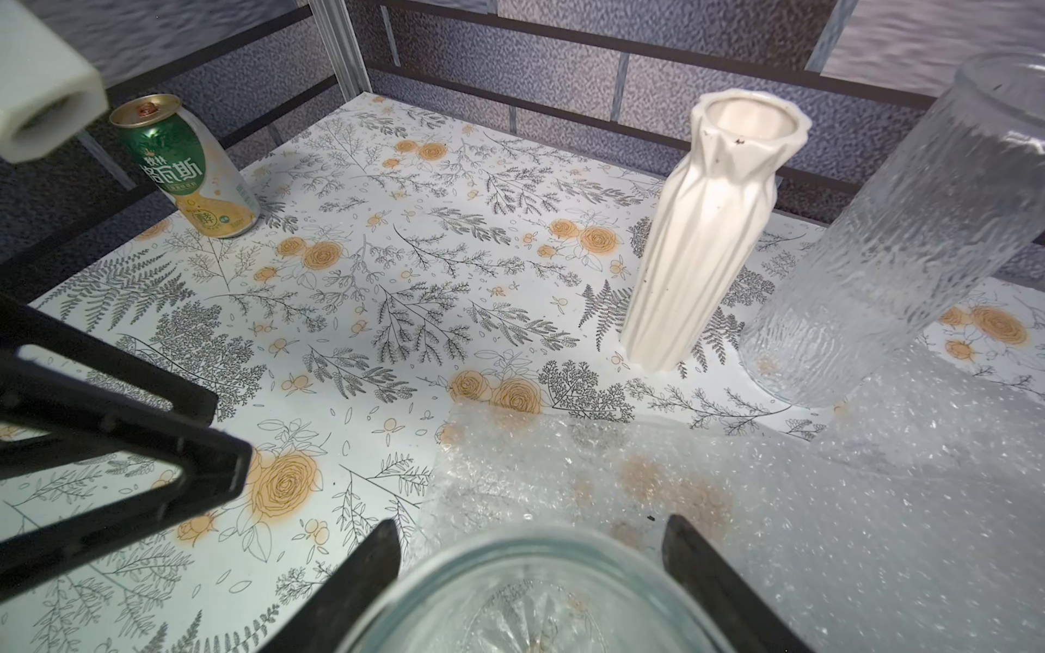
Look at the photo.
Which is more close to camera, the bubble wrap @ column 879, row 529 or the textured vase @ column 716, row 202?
the textured vase
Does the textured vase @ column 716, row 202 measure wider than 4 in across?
no
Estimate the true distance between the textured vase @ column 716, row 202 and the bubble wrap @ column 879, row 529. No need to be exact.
9 in
